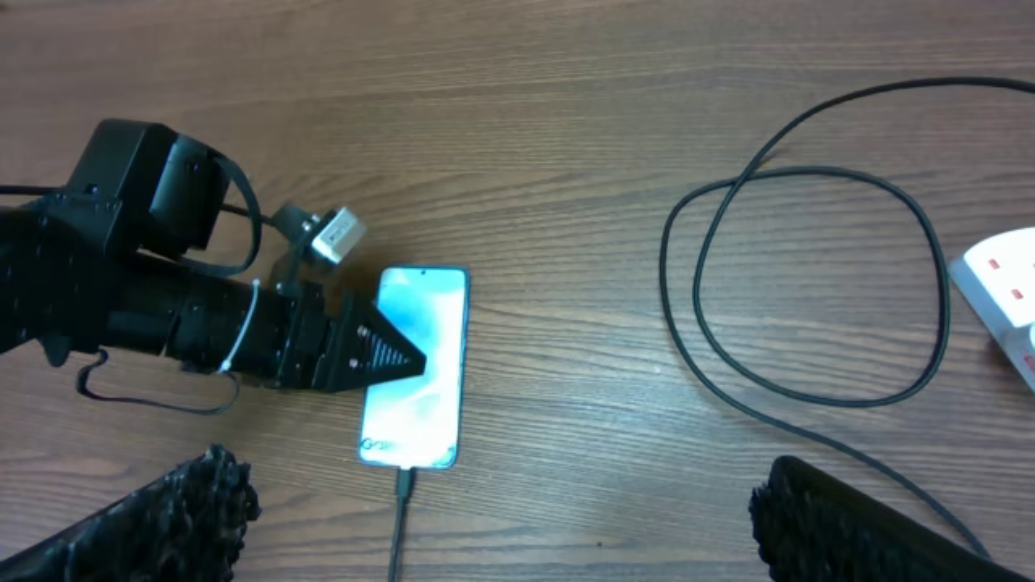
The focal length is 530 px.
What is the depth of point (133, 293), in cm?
28.4
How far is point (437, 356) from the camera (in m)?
0.420
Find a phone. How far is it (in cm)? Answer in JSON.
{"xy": [411, 406], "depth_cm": 41.3}
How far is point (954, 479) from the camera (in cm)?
33.1
